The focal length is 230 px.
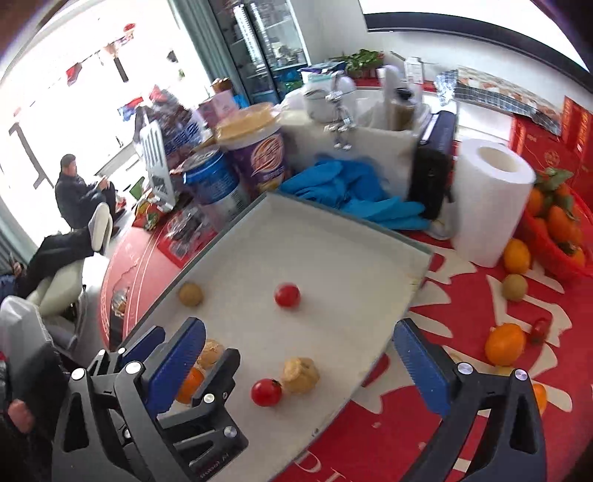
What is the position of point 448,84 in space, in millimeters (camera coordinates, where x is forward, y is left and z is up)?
(840, -873, 986)

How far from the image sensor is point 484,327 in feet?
0.464

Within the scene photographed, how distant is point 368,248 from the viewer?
0.218m

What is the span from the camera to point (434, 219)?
0.216 metres

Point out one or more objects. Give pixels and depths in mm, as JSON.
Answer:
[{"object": "red printed worktop", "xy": [427, 419], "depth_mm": 116}]

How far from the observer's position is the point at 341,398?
0.479ft

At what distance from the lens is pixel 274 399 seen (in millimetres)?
143

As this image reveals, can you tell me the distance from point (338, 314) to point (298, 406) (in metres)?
0.085

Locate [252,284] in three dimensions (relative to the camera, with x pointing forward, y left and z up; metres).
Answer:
(0.236, 0.048, -0.032)

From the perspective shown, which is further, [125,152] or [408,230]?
[125,152]

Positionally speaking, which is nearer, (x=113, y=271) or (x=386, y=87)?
(x=386, y=87)

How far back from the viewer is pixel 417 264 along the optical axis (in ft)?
0.596

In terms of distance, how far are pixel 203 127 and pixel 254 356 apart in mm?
419

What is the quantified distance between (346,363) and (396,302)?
68 millimetres

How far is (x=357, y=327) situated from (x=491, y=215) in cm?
15.1

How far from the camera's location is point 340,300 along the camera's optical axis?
20.0 cm

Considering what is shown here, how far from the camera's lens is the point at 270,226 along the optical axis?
0.284m

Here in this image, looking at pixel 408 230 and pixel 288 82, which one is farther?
pixel 288 82
